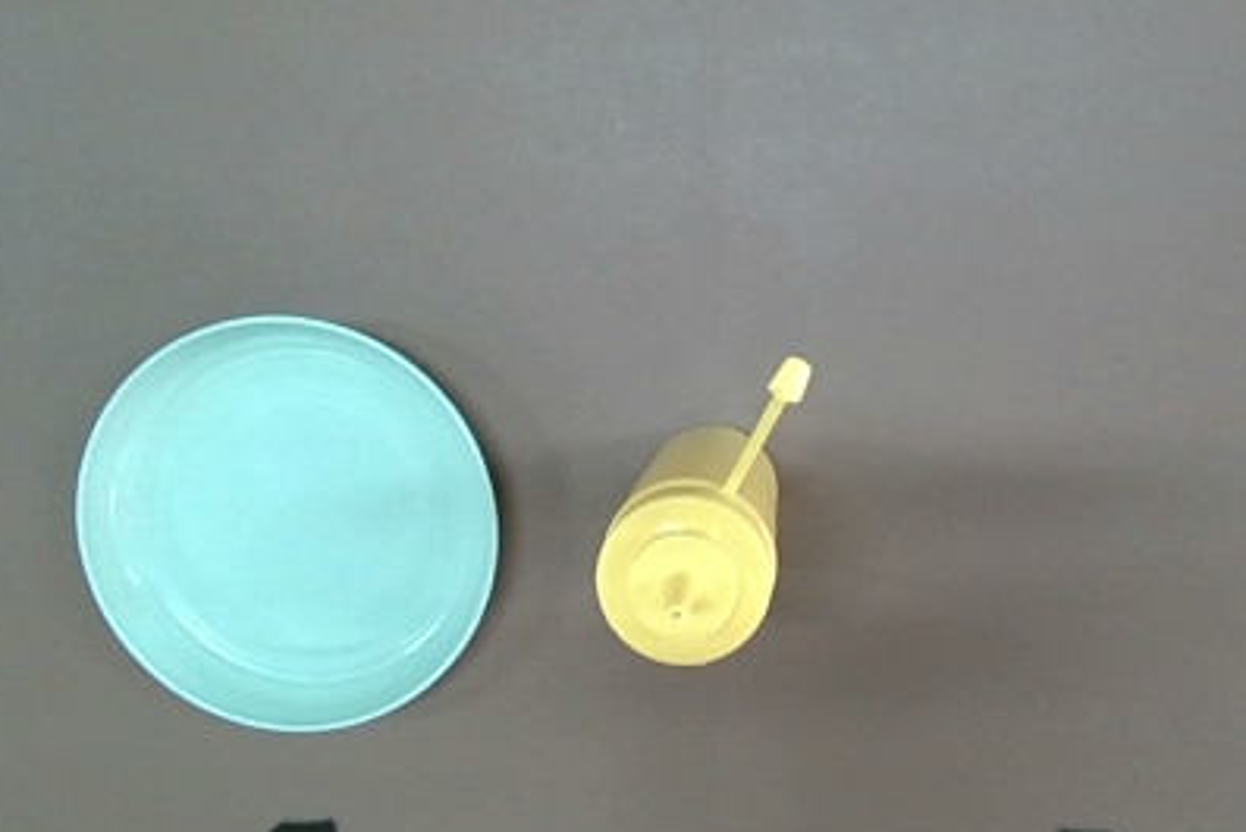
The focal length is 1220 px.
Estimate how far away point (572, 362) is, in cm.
57.7
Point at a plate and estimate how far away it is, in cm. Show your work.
Pixel: (284, 485)
Edge pixels: (76, 524), (497, 524)
Size in pixels = 497 − 76 = 421 px
True size ≈ 19.7 cm
Depth = focal length × true size ÷ size in pixels = 1220 × 19.7 ÷ 421 = 57.1 cm
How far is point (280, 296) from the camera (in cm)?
57.5
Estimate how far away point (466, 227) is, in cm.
56.9
